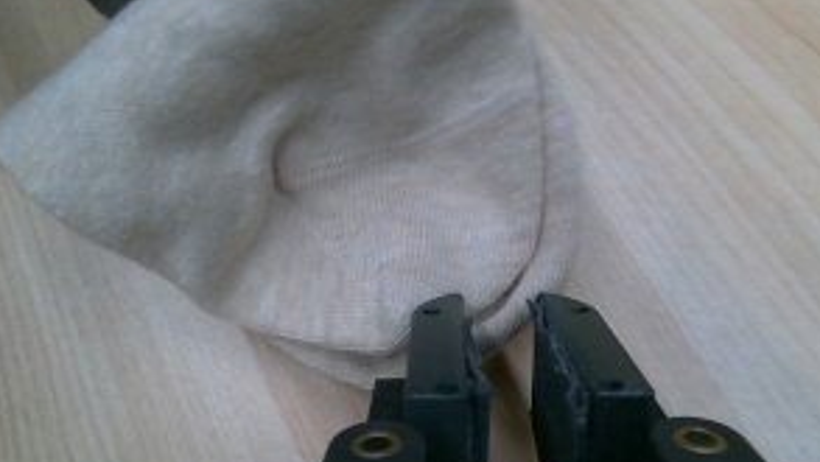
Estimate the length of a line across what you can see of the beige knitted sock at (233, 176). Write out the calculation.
True size ≈ 7.8 cm
Endpoints: (15, 176), (577, 176)
Size in pixels = 577 - 15 = 562 px
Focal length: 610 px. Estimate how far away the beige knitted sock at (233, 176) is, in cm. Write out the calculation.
Distance from the camera = focal length × true size / size in pixels = 610 × 7.8 / 562 = 8.5 cm
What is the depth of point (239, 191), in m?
0.088
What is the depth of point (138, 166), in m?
0.079
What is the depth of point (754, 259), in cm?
12.3
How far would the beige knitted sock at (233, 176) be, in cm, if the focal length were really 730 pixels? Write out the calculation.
Distance from the camera = focal length × true size / size in pixels = 730 × 7.8 / 562 = 10.1 cm
